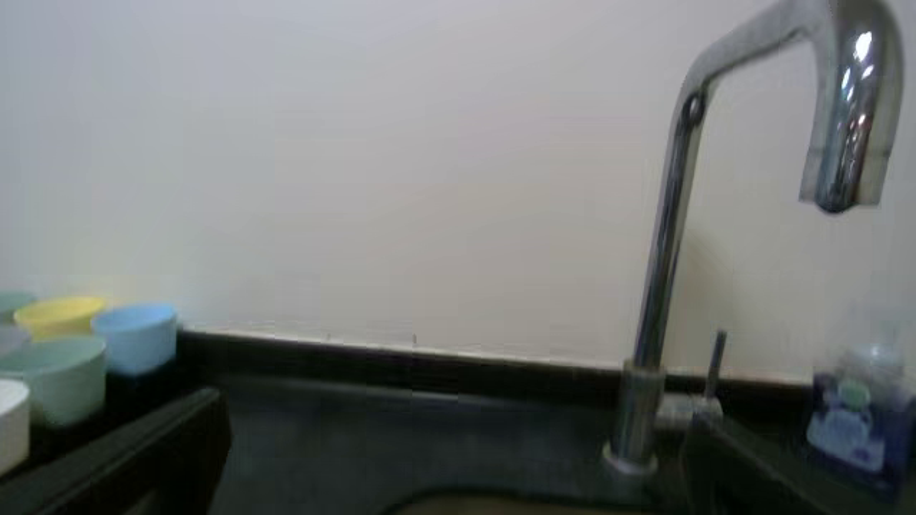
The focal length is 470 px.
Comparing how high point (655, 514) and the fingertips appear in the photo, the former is lower.
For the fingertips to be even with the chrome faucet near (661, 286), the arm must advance 26.4 centimeters.
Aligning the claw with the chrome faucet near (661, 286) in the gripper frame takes 16.5 centimeters to the right and 12.4 centimeters down.
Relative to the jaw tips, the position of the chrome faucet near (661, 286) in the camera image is higher.
